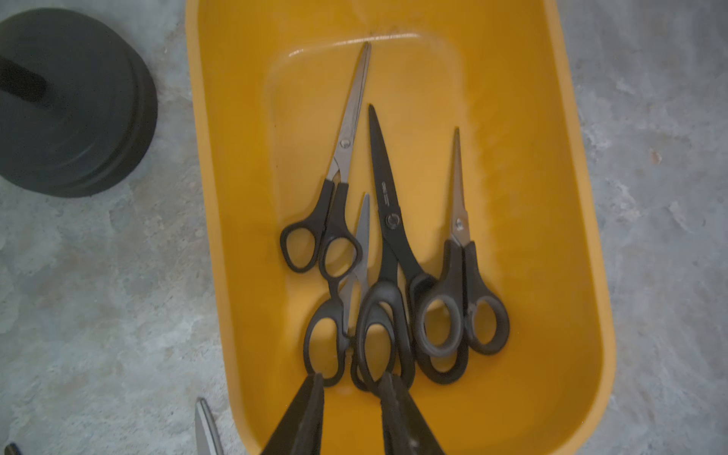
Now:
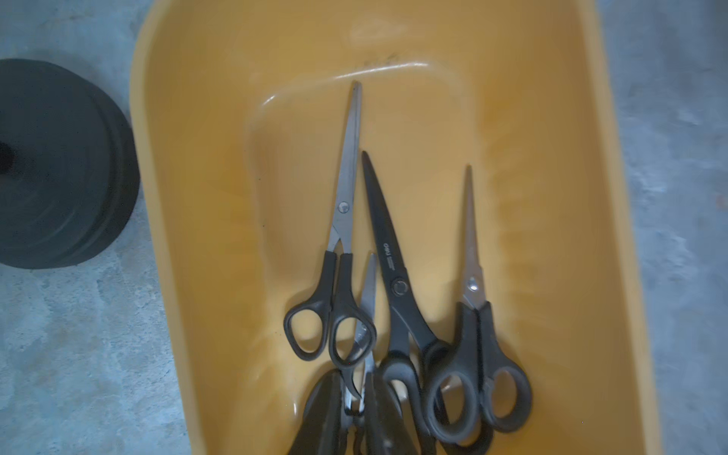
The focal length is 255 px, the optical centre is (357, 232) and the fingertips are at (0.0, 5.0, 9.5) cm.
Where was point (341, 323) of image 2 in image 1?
[332, 242]
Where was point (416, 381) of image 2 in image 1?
[403, 305]
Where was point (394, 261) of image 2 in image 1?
[390, 198]
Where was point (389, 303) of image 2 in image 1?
[382, 239]
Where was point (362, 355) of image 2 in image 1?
[350, 271]
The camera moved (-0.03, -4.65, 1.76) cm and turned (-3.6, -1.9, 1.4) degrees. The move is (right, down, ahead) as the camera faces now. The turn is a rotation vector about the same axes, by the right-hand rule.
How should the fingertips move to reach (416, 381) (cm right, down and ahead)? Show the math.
Match in image 1: (403, 305)
Lens distortion: small
With the camera's turn undone = (403, 305) rotated by (3.6, 1.9, -1.4) degrees = (413, 287)
Shift in y = 287 - 381 = -94 px
Pixels from centre = 287 - 232 = 55 px
Depth = (focal length * move down - pixels from centre * move ahead) / shift = (255 * (-4.65) - 55 * 1.76) / (-94) = (-1185.75 - 96.8) / (-94) = -1282.55 / (-94) = 13.6 cm
Right of the camera ≈ 3.2 cm
Down from the camera ≈ 7.4 cm
Offset = (right, down, depth) - fingertips = (3.2, 7.4, 13.6) - (0.0, 5.0, 9.5) = (3.2, 2.4, 4.1) cm
Would closing now pinch that exact spot? no
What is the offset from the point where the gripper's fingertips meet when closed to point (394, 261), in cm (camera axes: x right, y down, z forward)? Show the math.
Match in image 1: (390, 198)
Lens distortion: small
With the camera's turn undone = (390, 198) rotated by (3.6, 1.9, -1.4) degrees = (398, 180)
Shift in y = 180 - 261 = -81 px
Pixels from centre = 180 - 232 = -52 px
Depth = (focal length * move down - pixels from centre * move ahead) / shift = (255 * (-4.65) - (-52) * 1.76) / (-81) = (-1185.75 - (-91.52)) / (-81) = -1094.23 / (-81) = 13.5 cm
Right of the camera = (x - centre x) * depth / focal length = (394 - 357) * 13.5 / 255 = 2.0 cm
Down from the camera = (y - centre y) * depth / focal length = (261 - 232) * 13.5 / 255 = 1.5 cm
Offset = (right, down, depth) - fingertips = (2.0, 1.5, 13.5) - (0.0, 5.0, 9.5) = (2.0, -3.5, 4.0) cm
Would closing now pinch that exact spot? no
